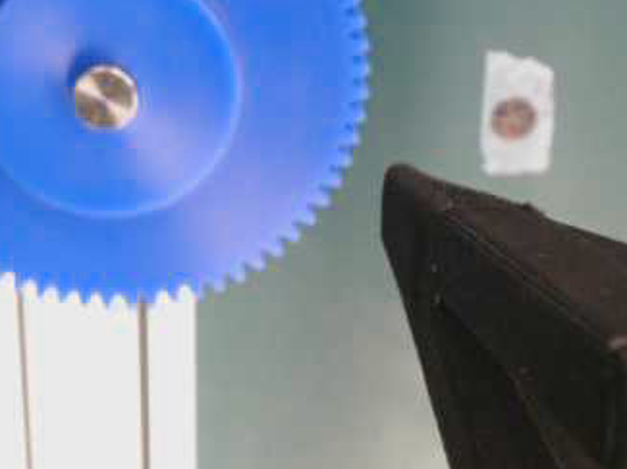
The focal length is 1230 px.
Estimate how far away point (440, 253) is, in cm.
13.9
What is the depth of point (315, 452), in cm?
35.3
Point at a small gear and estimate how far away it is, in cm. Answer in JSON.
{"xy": [109, 53], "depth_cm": 22.8}
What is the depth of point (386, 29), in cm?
31.1
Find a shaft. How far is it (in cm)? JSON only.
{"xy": [105, 93], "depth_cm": 22.8}
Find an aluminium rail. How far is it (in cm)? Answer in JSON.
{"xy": [78, 419], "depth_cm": 32.2}
